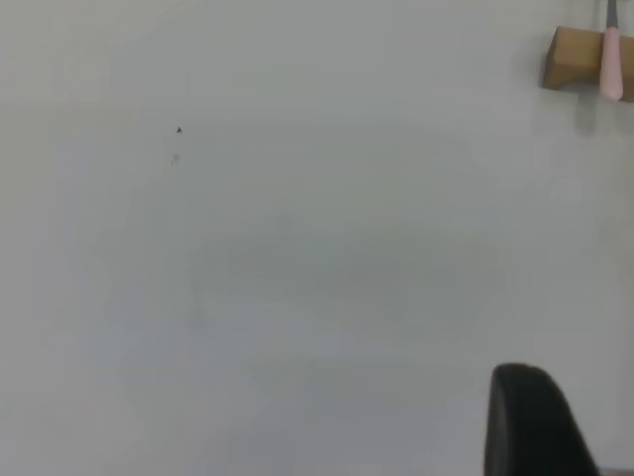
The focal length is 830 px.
* **the spoon at (611, 30) distance from viewpoint:** 0.530 metres
* **the surface at (551, 419) distance from viewpoint:** 0.105 metres
* **3D dist the surface at (280, 138) to the spoon at (611, 30):** 0.220 metres
* **Euclidean distance the surface at (552, 196) to the surface at (551, 419):** 0.431 metres
* **range to the surface at (60, 49):** 0.566 metres
* **the surface at (211, 41) distance from viewpoint:** 0.569 metres
